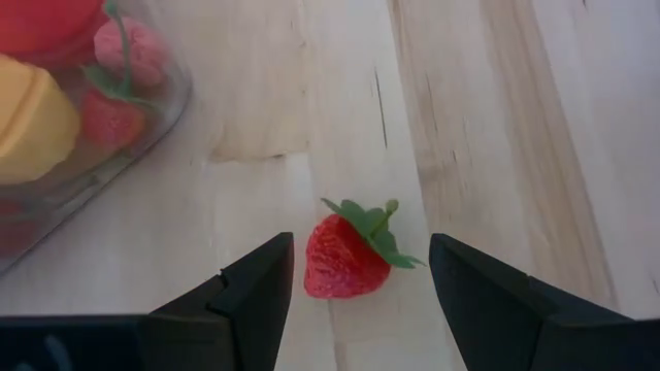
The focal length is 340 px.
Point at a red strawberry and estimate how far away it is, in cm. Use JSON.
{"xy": [113, 117], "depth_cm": 12.2}
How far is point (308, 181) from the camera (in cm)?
14.3
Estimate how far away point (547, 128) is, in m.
0.152
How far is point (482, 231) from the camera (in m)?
0.143
